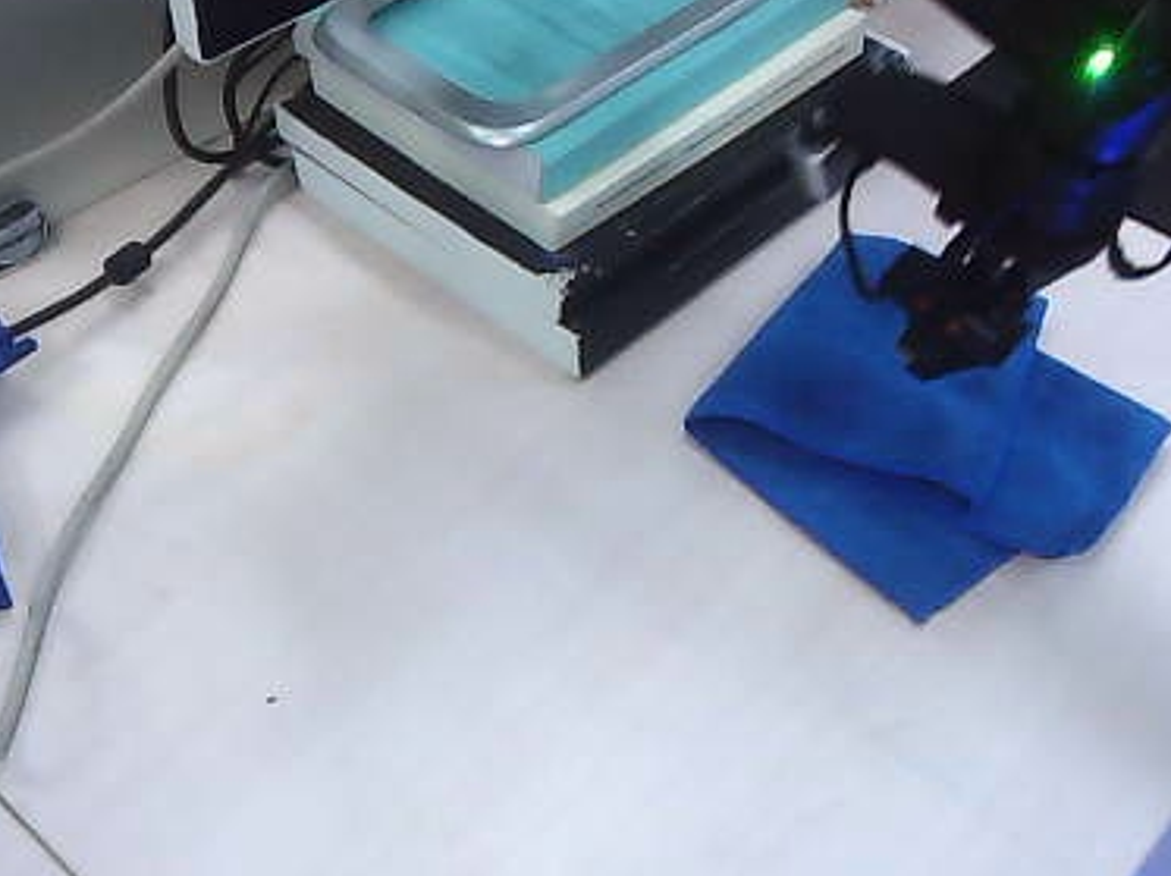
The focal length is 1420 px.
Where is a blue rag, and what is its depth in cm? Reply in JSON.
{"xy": [921, 481], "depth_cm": 66.0}
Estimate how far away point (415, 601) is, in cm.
61.3
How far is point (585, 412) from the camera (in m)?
0.691
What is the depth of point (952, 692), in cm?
59.1
